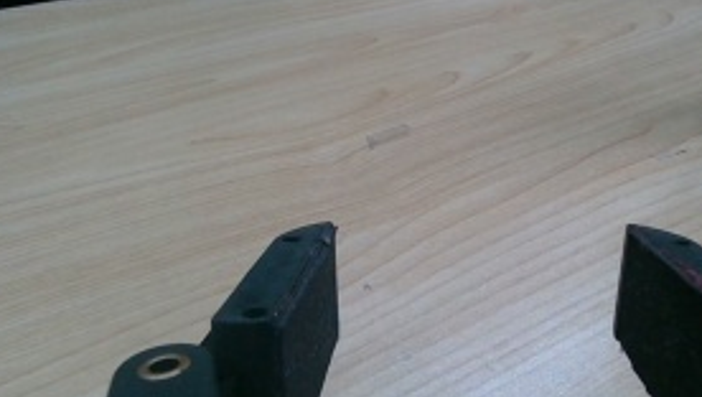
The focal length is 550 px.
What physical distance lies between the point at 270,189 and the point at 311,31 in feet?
0.53

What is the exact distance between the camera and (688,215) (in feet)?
0.65

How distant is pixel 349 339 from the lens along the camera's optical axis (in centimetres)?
16.8

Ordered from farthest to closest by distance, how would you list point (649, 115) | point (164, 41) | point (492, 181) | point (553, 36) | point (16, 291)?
point (164, 41)
point (553, 36)
point (649, 115)
point (492, 181)
point (16, 291)

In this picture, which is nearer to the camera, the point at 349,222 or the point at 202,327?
the point at 202,327

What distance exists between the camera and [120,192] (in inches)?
9.44

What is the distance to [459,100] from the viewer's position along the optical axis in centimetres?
27.7

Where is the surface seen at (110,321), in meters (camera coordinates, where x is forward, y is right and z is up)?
(0.184, -0.076, -0.040)

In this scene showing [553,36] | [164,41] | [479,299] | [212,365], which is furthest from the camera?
[164,41]

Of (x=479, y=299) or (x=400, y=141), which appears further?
(x=400, y=141)

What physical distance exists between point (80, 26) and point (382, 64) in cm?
20.5

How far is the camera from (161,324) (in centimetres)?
18.1

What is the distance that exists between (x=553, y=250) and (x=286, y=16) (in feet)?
0.85

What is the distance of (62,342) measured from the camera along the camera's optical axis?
0.591ft

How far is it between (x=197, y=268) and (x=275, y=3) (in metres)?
0.25

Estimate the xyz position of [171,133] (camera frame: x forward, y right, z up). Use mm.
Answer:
(273, -82, 30)

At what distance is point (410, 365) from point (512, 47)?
0.23 m

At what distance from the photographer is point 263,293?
0.254 ft

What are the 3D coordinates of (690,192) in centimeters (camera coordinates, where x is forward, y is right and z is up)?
(20.7, 13.7, 0.3)

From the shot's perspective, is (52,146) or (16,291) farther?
(52,146)

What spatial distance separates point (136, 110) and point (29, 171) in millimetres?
57

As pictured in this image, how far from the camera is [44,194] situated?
242 millimetres

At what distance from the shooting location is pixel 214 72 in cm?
32.1
